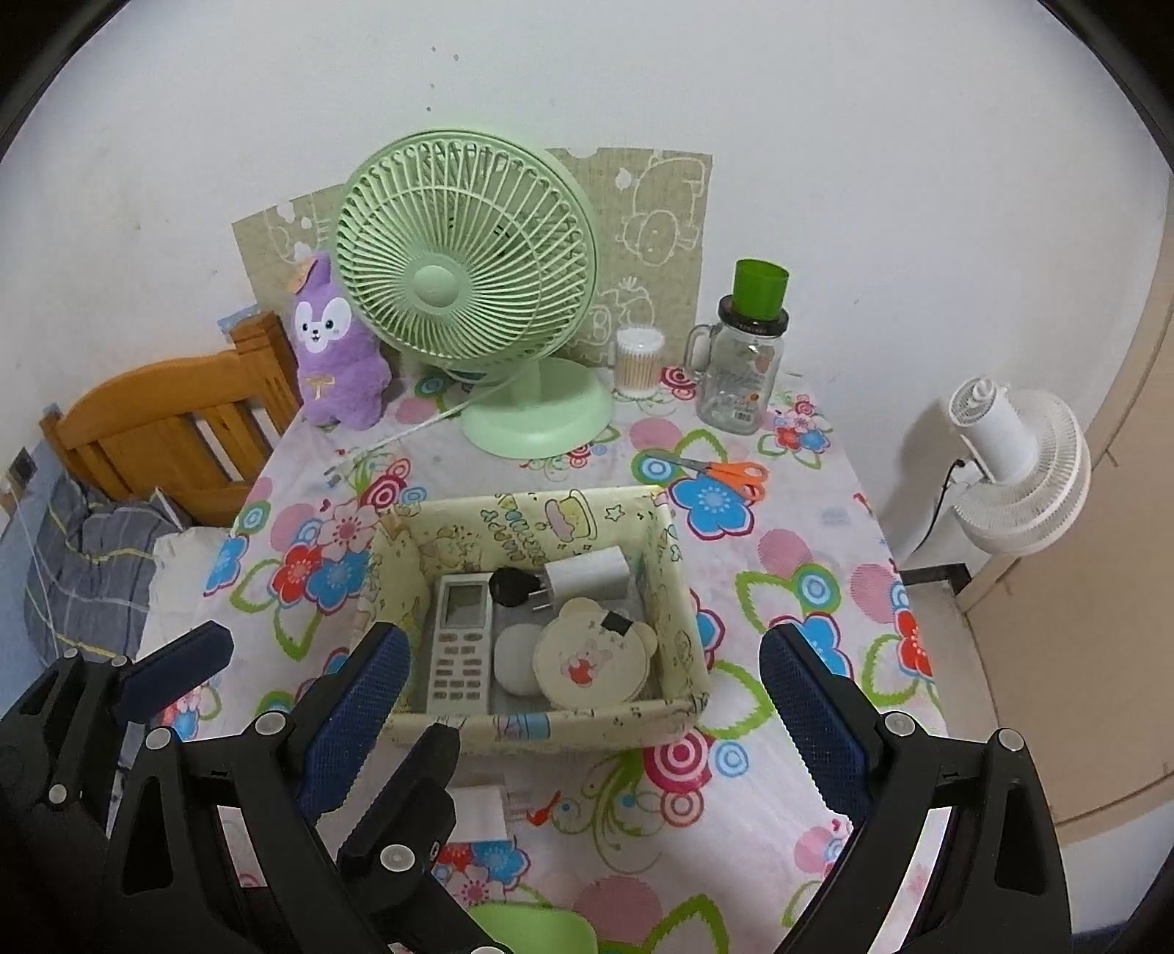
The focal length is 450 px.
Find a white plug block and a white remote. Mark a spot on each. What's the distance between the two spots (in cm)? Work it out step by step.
White plug block: pixel (590, 572), depth: about 31.1 cm
White remote: pixel (461, 646), depth: about 30.1 cm
Offset across the image: about 10.5 cm
Depth offset = 31.1 - 30.1 = 1.0 cm
Distance = sqrt(offset across the image^2 + depth offset^2) = sqrt(10.5^2 + 1.0^2) = 10.5 cm
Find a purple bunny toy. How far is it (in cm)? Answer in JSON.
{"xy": [334, 351], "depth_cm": 43.9}
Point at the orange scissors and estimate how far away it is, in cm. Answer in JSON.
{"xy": [723, 470], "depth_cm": 44.4}
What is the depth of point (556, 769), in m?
0.268
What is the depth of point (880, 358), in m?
0.553
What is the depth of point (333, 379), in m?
0.455
